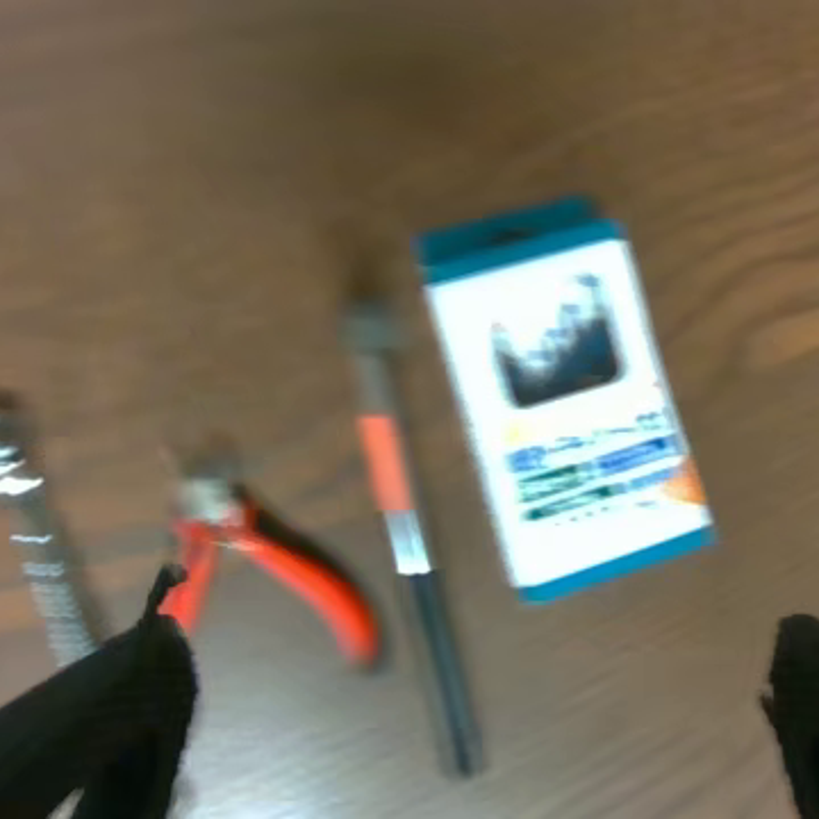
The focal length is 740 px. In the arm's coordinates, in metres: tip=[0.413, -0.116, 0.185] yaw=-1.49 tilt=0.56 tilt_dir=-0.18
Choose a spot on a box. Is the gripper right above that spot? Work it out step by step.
Box: at (535, 296)
Spot straight below the gripper: (399, 551)
Offset right in the picture ≈ 0.049 m
Offset up in the picture ≈ 0.095 m
Picture right, in the arm's axes = (cos(yaw), sin(yaw)) = (cos(-1.49), sin(-1.49)) = (0.081, -0.997)
Picture up, in the arm's axes = (-sin(yaw), cos(yaw)) = (0.997, 0.081)
Move = offset right * picture right + offset up * picture up = 0.049 * (0.081, -0.997) + 0.095 * (0.997, 0.081) = (0.099, -0.041) m
Target = tip + move = (0.413, -0.116) + (0.099, -0.041) = (0.512, -0.157) m
Distance to move = sqrt(0.099^2 + (-0.041)^2) = 0.107 m
Lined up (within 0.02 m)? 0.107 >= 0.02, so no
